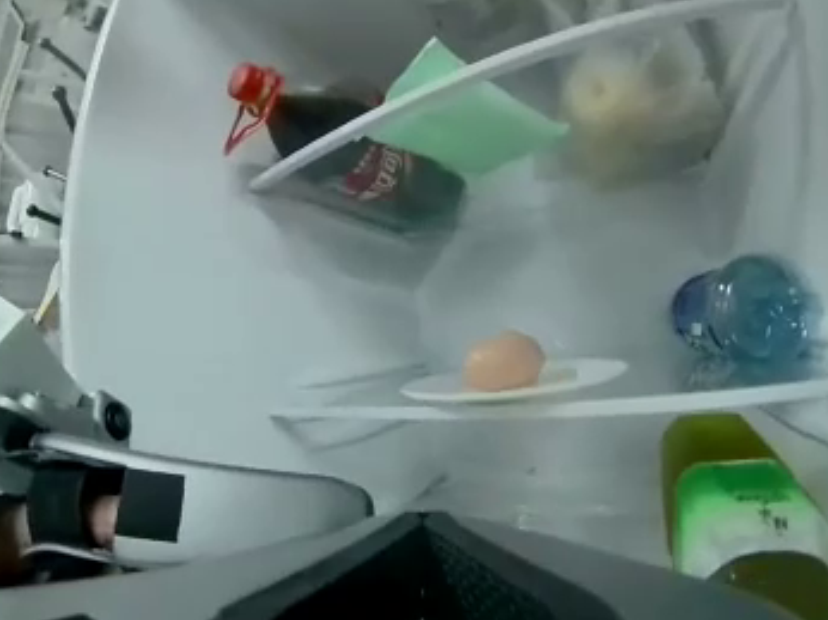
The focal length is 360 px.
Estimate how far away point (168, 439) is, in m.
0.223
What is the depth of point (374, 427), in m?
0.419
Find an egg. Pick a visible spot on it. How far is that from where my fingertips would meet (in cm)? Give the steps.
Where the fingertips would meet: at (403, 518), depth ≈ 10.7 cm
Egg: at (510, 360), depth ≈ 23.3 cm
Forward = object depth - fingertip depth = 23.3 - 10.7 = 12.6 cm
Right of the fingertips ≈ 6.2 cm
Down from the fingertips ≈ -4.4 cm
Total distance = sqrt(forward^2 + right^2 + down^2) = sqrt(12.6^2 + 6.2^2 + (-4.4)^2) = 14.7 cm
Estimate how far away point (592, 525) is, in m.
0.423
